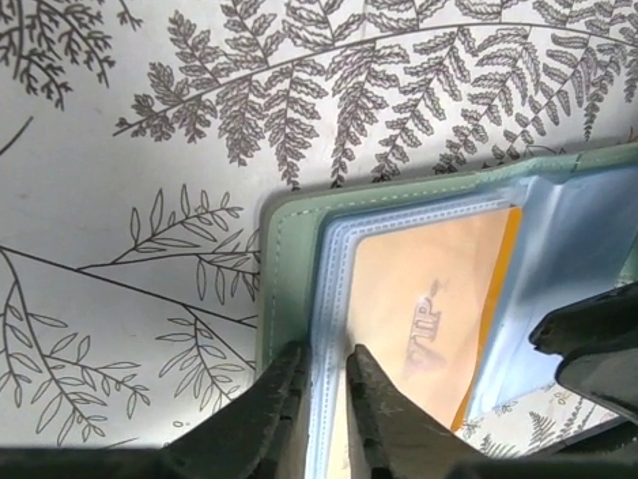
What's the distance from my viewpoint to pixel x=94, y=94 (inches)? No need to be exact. roughly 4 in
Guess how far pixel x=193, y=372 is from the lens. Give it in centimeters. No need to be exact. roughly 14 cm
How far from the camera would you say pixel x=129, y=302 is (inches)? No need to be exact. roughly 5 in
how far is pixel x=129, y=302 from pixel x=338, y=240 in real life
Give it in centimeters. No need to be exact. roughly 5 cm
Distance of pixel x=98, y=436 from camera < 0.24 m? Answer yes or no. yes
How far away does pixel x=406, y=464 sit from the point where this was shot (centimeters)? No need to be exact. roughly 7 cm
